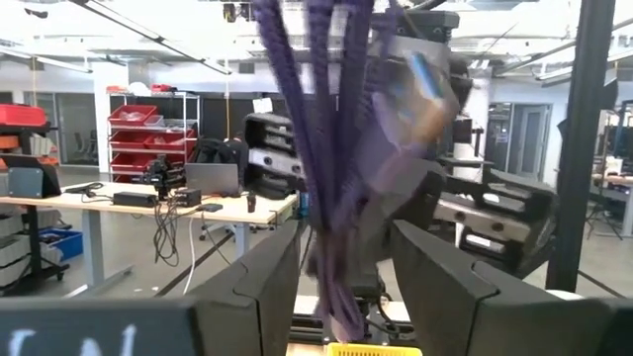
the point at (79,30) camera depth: 175.7 inches
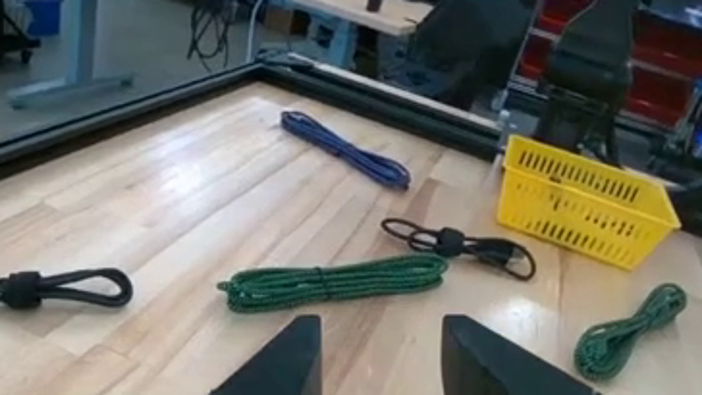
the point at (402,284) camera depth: 16.7 inches
